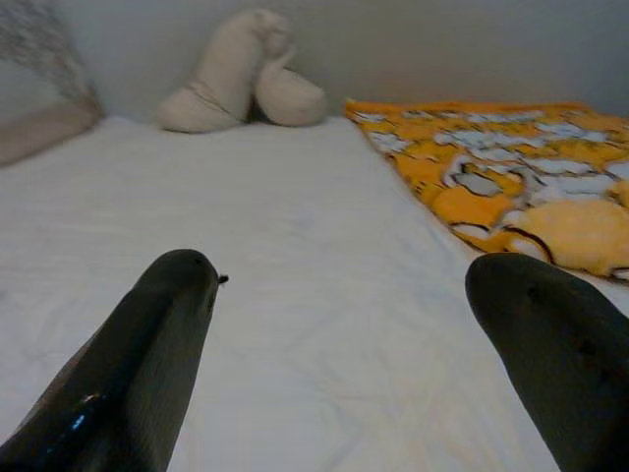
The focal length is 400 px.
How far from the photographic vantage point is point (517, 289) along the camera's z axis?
83 millimetres

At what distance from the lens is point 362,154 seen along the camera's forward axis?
854mm

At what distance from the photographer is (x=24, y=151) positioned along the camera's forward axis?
88.7 cm

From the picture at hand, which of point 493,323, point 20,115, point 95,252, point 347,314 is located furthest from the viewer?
point 20,115

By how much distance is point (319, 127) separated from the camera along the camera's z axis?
1086 mm

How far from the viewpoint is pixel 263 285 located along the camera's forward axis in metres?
0.421

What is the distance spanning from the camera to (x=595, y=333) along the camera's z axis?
0.211ft

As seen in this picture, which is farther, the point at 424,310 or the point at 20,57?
the point at 20,57

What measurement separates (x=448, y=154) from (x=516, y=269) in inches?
29.94

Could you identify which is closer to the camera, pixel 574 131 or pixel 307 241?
pixel 307 241

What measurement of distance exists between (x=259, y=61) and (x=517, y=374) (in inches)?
43.79

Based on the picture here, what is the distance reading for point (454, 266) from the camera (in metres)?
0.455

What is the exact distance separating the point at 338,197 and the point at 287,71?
0.589m

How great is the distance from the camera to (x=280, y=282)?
16.73 inches

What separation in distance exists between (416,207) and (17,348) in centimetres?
50.8

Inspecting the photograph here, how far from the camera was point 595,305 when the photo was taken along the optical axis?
0.226ft

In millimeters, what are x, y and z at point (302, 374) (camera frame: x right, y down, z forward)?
(-9, 107, 308)

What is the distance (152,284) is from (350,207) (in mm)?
542

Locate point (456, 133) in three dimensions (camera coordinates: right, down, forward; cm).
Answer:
(34.1, -24.4, 95.5)

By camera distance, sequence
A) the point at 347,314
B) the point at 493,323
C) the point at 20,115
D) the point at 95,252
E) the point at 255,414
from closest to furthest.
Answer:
1. the point at 493,323
2. the point at 255,414
3. the point at 347,314
4. the point at 95,252
5. the point at 20,115

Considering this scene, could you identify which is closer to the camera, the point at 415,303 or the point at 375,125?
the point at 415,303

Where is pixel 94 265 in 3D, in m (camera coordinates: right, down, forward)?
(-0.260, 0.035, 0.472)

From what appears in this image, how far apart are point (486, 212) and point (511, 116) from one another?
74.5 cm
